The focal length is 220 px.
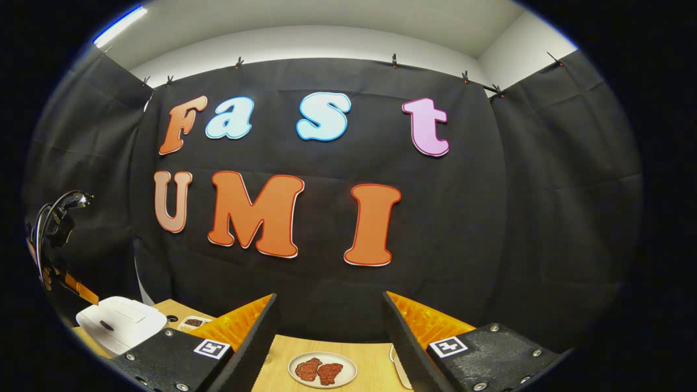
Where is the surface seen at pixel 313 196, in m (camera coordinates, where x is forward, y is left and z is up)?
(0.662, 0.112, 0.000)

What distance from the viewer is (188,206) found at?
0.636m

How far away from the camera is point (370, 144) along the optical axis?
690mm

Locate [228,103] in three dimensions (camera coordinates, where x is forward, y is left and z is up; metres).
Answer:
(0.670, 0.472, 0.432)

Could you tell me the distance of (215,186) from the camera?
0.647m

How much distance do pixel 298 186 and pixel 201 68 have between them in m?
1.018

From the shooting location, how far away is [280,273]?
2.100ft

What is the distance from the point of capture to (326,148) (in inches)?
26.68

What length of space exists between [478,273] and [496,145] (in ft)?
1.972

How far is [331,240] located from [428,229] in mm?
329

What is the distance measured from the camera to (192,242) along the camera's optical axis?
629mm

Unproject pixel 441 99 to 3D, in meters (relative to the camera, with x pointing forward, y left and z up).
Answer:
(0.738, -0.400, 0.459)

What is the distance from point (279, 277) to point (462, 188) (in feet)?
2.434

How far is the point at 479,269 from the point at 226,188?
1006 millimetres

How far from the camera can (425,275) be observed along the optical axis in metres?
0.654

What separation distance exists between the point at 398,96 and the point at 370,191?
0.447 m

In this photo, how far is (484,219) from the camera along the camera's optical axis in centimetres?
67.8

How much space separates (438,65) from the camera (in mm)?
866
